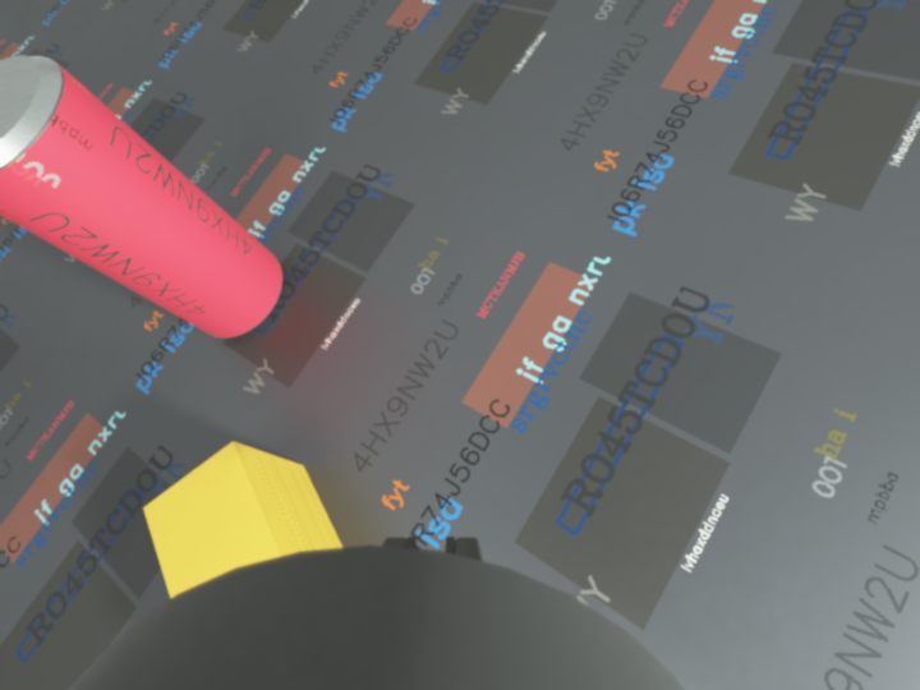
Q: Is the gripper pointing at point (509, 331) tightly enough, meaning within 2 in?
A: yes
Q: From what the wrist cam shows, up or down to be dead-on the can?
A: up
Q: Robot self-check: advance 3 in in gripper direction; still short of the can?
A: yes
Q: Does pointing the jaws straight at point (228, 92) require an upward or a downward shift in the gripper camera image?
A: up
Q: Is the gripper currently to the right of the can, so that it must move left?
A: yes
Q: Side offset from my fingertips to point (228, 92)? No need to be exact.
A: 6 in left
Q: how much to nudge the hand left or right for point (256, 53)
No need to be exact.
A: 5 in left
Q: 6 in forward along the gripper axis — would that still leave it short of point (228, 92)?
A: yes
